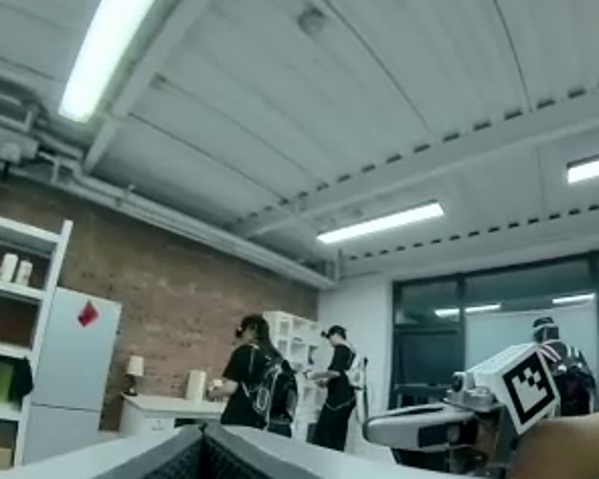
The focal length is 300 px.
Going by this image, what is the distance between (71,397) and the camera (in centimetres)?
151.2

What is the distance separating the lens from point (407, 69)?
6.102 feet

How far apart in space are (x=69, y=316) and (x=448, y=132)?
3.08 metres

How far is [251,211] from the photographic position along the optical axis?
357.0 centimetres

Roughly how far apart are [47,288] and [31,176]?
48.21 inches

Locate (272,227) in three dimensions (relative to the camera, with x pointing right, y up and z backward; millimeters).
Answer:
(-291, 135, -3391)

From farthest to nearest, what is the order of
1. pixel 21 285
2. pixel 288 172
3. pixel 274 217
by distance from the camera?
pixel 274 217, pixel 288 172, pixel 21 285

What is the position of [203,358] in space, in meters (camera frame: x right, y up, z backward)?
(-1.013, -1.333, -3.108)

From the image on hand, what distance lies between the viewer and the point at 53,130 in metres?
1.99

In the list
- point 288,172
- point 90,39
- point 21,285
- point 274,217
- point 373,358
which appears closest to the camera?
point 90,39

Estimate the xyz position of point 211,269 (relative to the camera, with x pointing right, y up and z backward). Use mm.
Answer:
(-1017, -353, -3487)

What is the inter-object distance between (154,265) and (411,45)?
9.327ft

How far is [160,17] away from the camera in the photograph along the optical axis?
4.519 feet

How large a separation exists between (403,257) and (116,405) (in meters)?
3.98

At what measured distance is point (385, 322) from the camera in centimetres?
424.1

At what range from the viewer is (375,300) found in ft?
14.65

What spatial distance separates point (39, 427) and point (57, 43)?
8.455 ft

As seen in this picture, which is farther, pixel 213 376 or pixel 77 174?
pixel 213 376

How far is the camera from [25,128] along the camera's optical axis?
5.294 feet

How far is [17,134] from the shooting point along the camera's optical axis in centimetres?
162.6

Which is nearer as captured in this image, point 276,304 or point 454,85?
point 454,85

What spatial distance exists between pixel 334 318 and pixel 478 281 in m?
2.04

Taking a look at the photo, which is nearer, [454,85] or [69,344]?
[69,344]
